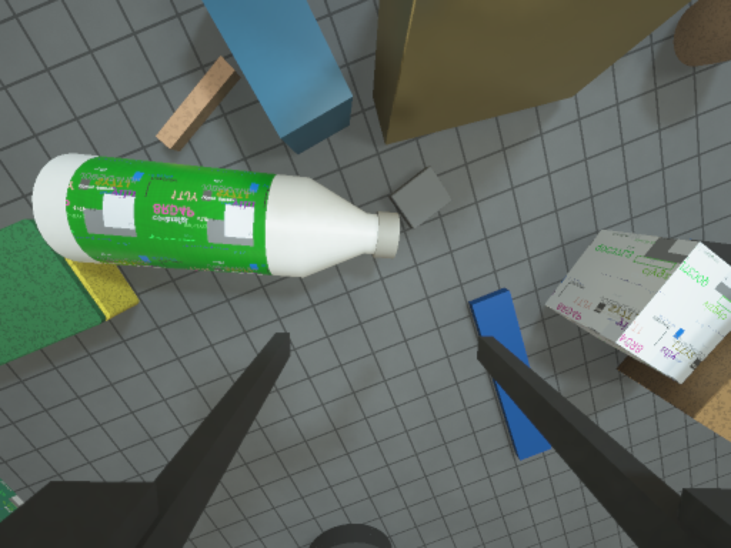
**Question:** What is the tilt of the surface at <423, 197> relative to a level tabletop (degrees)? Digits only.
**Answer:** 0

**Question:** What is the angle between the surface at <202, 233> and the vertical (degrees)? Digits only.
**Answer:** 83

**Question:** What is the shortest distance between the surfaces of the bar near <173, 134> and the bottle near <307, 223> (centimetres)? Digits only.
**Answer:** 1.4

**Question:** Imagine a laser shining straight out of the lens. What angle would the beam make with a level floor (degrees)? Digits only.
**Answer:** 75

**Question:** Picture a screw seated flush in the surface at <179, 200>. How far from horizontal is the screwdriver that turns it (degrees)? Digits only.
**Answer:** 67

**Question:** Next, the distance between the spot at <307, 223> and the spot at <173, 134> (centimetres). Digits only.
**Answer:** 11.2

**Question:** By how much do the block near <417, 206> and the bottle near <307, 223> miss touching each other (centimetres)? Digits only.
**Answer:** 0.9

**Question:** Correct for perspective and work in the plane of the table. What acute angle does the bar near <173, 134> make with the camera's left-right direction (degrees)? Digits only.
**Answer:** 45

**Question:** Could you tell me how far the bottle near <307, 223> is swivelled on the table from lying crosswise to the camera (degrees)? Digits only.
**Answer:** 5

